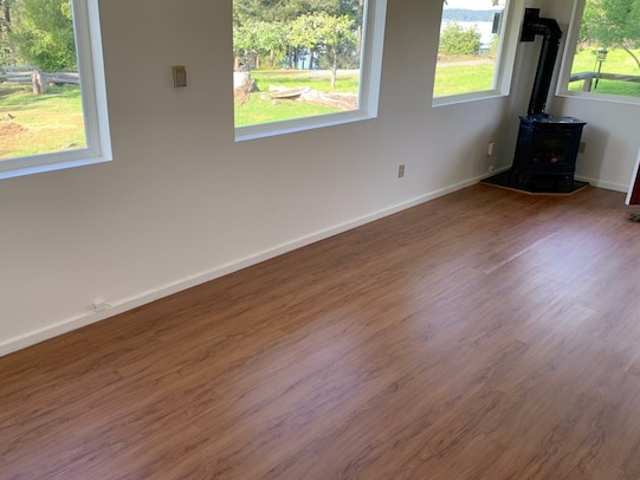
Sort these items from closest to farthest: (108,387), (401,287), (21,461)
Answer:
(21,461), (108,387), (401,287)

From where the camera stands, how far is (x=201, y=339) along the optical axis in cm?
279

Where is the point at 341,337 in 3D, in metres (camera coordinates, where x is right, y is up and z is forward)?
(0.11, -0.51, 2.87)

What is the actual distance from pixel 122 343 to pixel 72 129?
107cm

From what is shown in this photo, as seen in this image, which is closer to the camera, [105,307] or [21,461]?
[21,461]

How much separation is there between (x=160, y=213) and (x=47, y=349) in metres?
0.90

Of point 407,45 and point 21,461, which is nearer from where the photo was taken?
point 21,461

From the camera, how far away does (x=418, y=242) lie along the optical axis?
13.6 ft

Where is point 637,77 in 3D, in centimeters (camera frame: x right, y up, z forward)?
(296, 152, 531)

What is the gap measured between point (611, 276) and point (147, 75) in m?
3.11

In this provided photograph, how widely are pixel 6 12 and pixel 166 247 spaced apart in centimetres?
137

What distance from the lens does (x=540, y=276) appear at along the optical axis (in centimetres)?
367

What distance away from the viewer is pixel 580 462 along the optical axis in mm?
2124

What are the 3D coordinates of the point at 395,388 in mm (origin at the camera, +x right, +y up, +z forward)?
(338, -666, 2489)

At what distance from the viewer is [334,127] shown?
12.7ft

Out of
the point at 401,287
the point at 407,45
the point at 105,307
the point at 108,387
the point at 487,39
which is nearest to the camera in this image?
the point at 108,387

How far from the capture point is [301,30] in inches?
141

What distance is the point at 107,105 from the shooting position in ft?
8.60

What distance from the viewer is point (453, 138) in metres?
5.17

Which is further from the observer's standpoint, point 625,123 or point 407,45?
point 625,123

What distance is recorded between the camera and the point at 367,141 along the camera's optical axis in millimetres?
4202

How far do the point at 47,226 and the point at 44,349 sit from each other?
1.98 ft

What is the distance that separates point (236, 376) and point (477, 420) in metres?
1.06
